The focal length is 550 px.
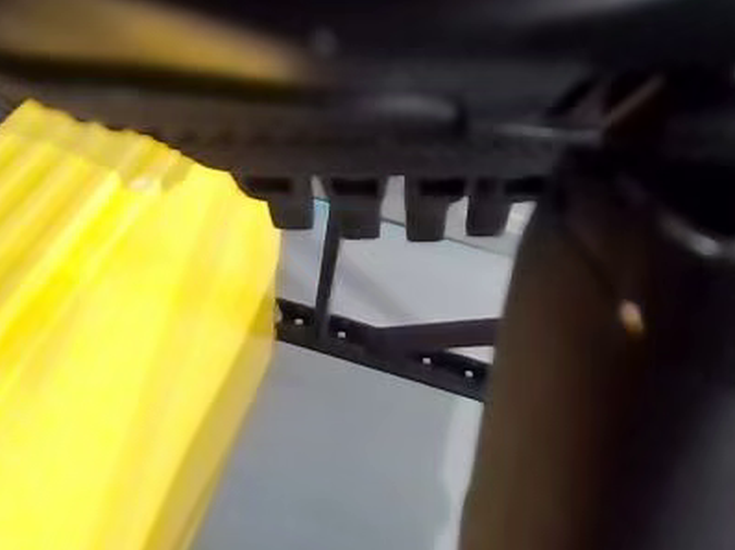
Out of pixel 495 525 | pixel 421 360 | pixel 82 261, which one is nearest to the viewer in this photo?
pixel 495 525

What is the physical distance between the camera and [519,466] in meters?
0.063

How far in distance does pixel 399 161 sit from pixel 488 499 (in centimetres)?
4.4

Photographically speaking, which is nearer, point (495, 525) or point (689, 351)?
point (689, 351)

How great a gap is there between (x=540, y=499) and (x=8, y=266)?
172 mm

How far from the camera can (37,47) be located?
0.166 ft

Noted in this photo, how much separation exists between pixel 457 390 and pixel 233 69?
0.635 metres

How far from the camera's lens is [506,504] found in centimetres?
6.5

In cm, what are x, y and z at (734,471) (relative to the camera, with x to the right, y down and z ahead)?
(3.1, 1.7, 4.5)

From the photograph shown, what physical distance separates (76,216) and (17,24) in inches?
5.93

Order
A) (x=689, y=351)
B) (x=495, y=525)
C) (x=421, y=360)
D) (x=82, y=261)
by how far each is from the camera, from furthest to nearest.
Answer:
1. (x=421, y=360)
2. (x=82, y=261)
3. (x=495, y=525)
4. (x=689, y=351)

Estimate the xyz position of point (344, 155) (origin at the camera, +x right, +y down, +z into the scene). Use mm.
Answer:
(-3, -14, 65)

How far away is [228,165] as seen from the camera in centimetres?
6.8

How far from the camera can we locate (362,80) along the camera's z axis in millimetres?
50

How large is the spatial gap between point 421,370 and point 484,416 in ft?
1.970

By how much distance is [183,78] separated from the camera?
0.170 ft

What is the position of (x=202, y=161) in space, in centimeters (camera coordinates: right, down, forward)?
(-2.0, -1.3, 6.8)

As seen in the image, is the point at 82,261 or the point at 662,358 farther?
the point at 82,261

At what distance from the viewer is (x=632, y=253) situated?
4.8 cm

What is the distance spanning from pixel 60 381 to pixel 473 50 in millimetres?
198

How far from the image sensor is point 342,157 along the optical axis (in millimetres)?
65

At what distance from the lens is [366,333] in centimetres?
67.9

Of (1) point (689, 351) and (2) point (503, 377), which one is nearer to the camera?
(1) point (689, 351)
